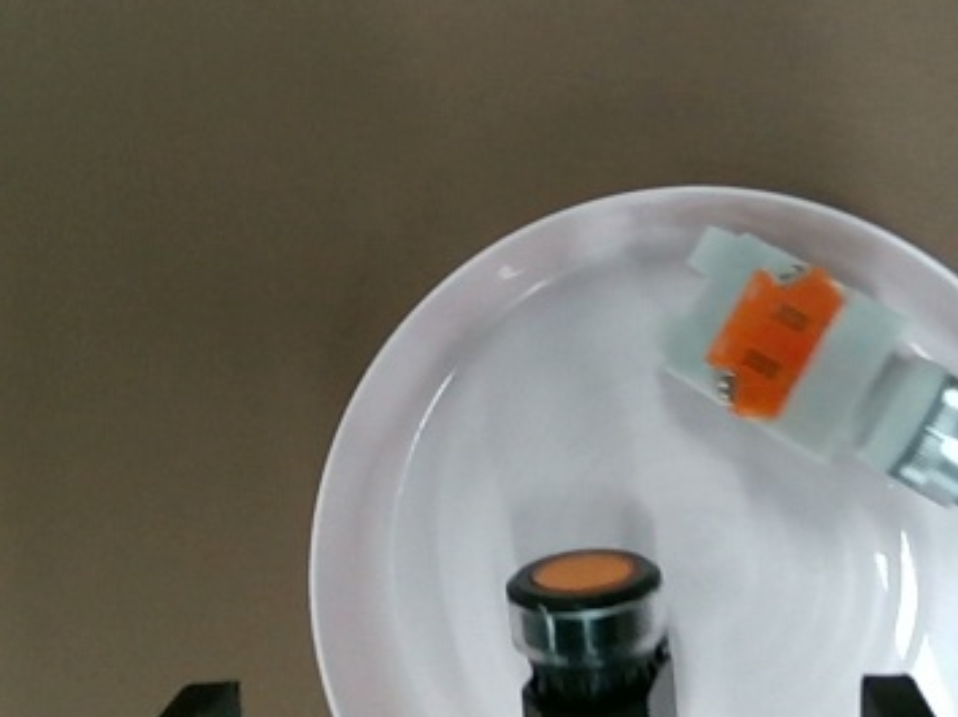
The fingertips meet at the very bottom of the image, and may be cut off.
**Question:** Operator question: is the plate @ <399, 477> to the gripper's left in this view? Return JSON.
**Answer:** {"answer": true}

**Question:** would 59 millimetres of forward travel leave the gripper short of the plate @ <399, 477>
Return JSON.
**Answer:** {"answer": true}

